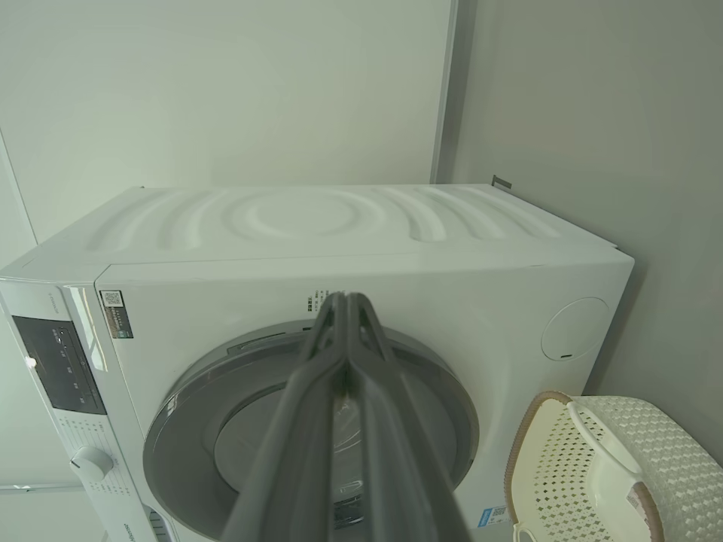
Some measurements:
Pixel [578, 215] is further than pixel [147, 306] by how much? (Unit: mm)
Approx. 193 mm

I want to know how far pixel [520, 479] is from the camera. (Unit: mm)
Approx. 531 mm

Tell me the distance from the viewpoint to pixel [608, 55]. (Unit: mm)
Approx. 524 mm

